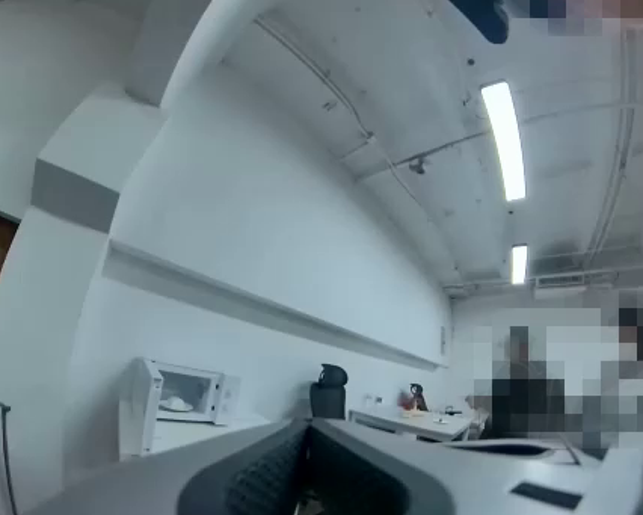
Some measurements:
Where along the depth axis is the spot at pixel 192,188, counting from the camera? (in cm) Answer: 114.5 cm
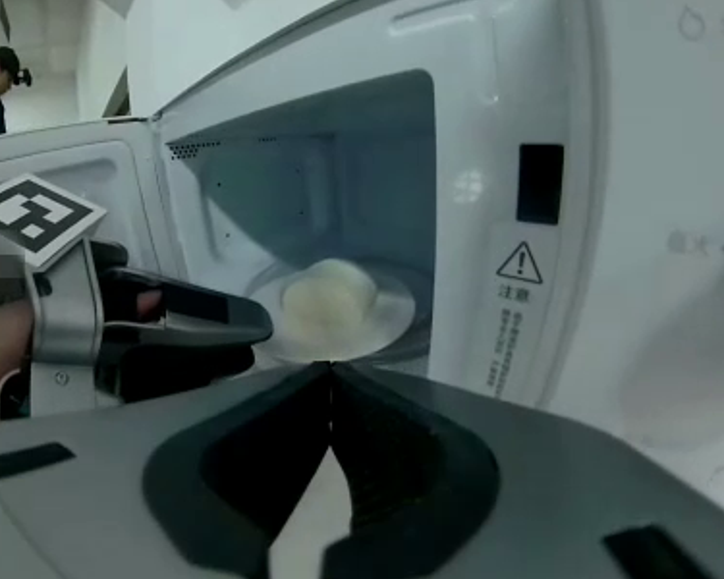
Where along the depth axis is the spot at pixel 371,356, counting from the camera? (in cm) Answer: 21.6 cm
